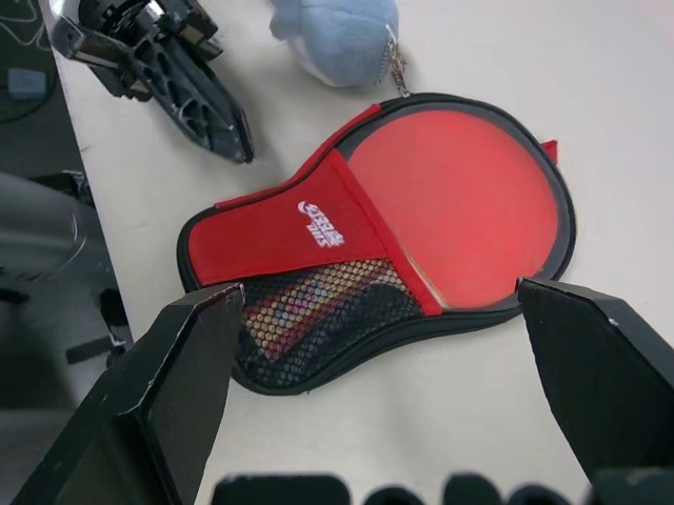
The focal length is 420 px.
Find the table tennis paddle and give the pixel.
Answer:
(457,194)

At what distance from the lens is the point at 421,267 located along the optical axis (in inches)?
10.54

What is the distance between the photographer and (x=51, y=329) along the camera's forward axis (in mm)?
881

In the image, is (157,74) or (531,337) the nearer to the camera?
(531,337)

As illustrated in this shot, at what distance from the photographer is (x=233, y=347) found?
96 millimetres

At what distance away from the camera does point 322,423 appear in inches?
9.36

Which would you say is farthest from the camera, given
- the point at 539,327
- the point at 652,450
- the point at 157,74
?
the point at 157,74

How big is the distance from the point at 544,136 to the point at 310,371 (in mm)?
262

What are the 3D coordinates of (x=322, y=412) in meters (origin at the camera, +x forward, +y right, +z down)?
(0.240, -0.006, 0.092)

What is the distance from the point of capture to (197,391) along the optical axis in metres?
0.07

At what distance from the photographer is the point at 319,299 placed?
244 millimetres

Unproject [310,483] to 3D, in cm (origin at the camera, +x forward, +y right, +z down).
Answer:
(5.3, -0.3, 3.0)

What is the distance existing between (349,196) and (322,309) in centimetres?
7.8

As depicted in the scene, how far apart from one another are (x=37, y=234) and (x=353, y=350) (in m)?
0.34

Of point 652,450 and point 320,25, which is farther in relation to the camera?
point 320,25

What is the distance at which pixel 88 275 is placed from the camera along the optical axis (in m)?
0.46

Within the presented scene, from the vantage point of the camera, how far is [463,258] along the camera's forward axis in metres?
0.28

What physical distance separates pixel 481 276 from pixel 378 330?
8.3 centimetres
